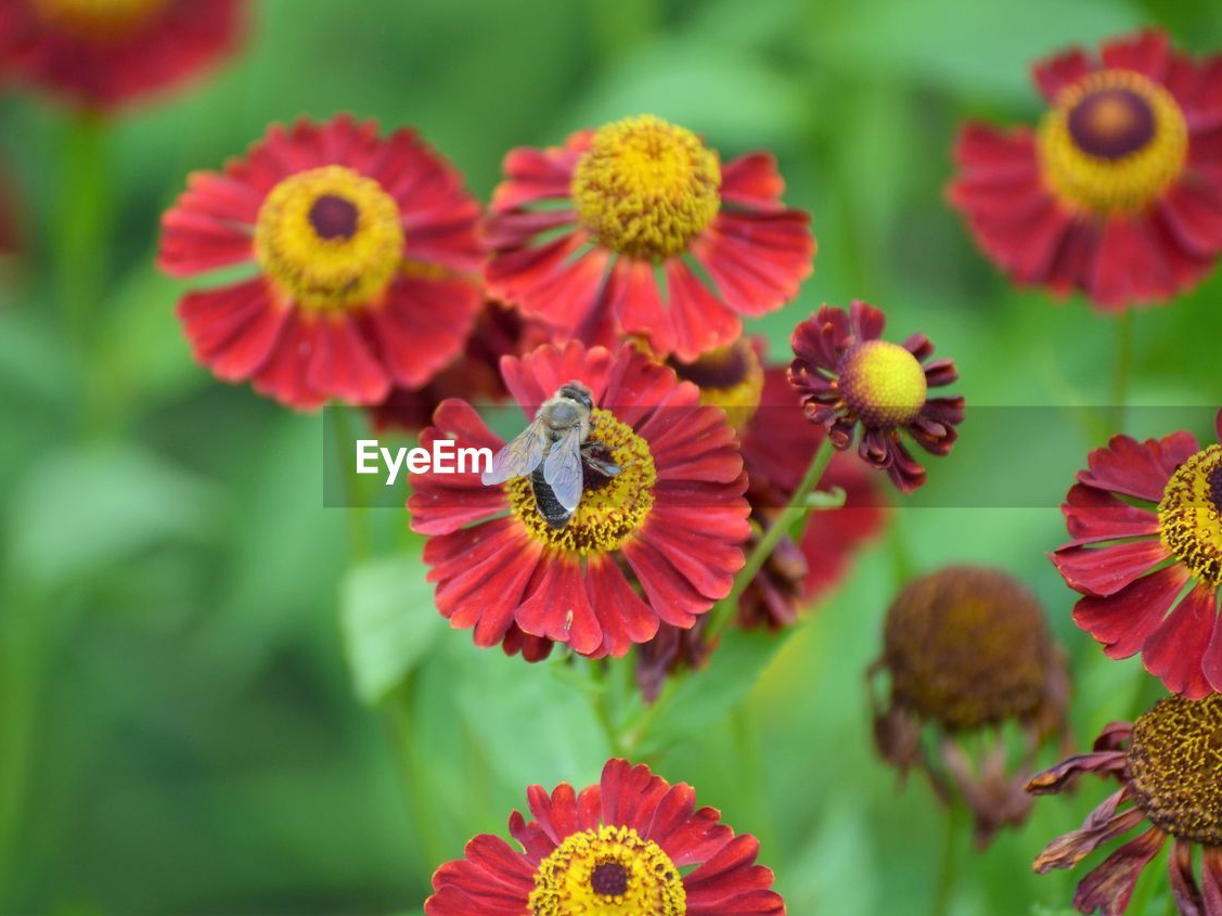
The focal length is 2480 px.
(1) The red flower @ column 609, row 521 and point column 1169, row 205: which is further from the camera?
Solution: Point column 1169, row 205
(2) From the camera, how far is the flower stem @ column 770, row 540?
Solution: Approximately 24.3 cm
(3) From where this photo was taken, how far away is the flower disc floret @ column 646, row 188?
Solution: Approximately 26.4 cm
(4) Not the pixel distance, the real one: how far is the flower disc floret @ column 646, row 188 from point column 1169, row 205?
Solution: Approximately 9.3 cm
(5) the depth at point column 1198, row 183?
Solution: Approximately 32.4 cm
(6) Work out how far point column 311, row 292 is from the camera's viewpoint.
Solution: Approximately 28.8 cm
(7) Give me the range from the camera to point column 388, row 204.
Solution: Approximately 28.9 cm
